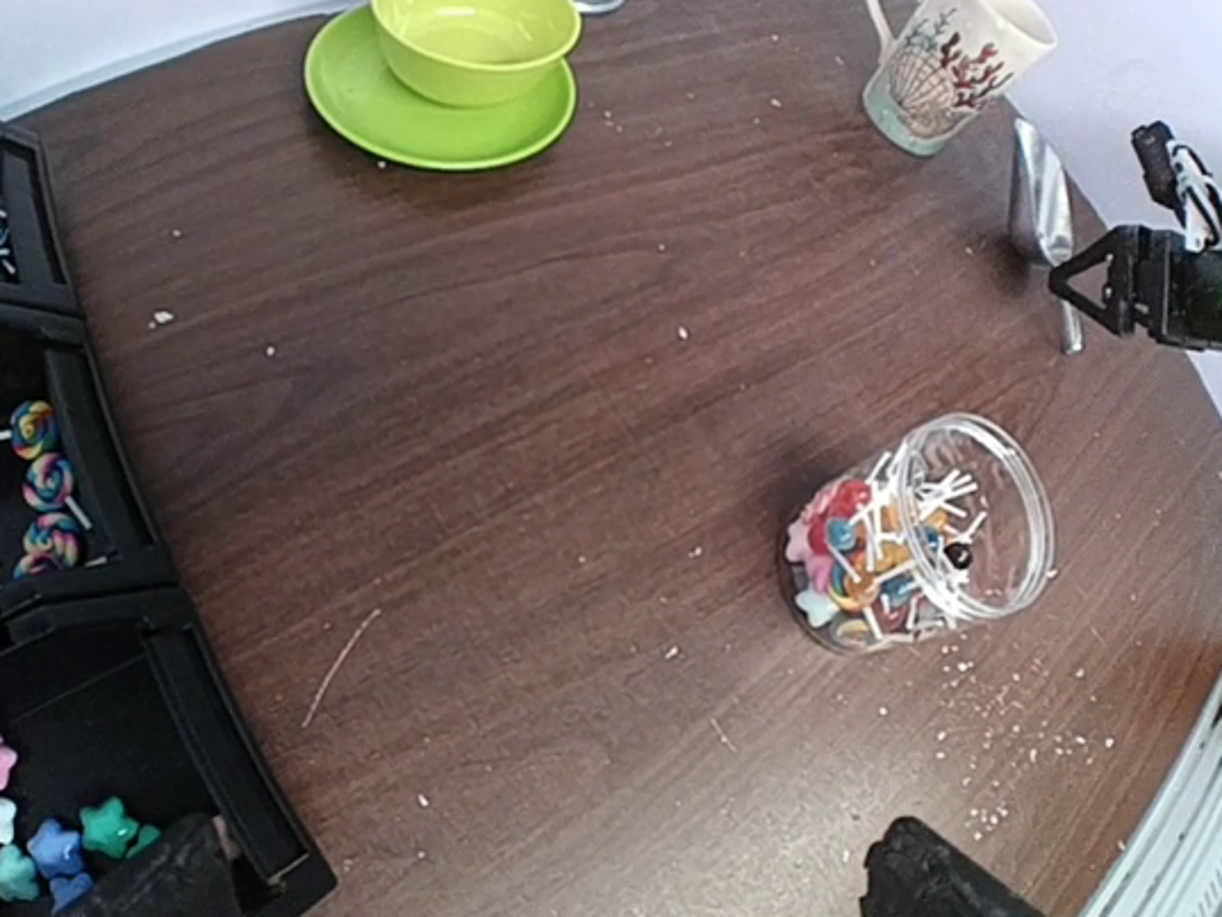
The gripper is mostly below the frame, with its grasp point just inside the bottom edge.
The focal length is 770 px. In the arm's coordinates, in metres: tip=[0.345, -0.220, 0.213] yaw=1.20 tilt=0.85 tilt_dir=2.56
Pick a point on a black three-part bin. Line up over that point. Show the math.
Black three-part bin: at (137, 590)
Spot straight below the gripper: (428, 810)
Gap right in the picture ≈ -0.109 m
Gap up in the picture ≈ 0.067 m
Picture right, in the arm's axes = (cos(yaw), sin(yaw)) = (cos(1.20), sin(1.20)) = (0.362, 0.932)
Picture up, in the arm's axes = (-sin(yaw), cos(yaw)) = (-0.932, 0.362)
Move = gap right × picture right + gap up × picture up = -0.109 × (0.362, 0.932) + 0.067 × (-0.932, 0.362) = (-0.102, -0.077) m
New position = tip + move = (0.345, -0.220) + (-0.102, -0.077) = (0.243, -0.297) m
Length of the move = √((-0.102)² + (-0.077)²) = 0.128 m
Lined up before the move (within 0.02 m)? 0.128 ≥ 0.02, so no
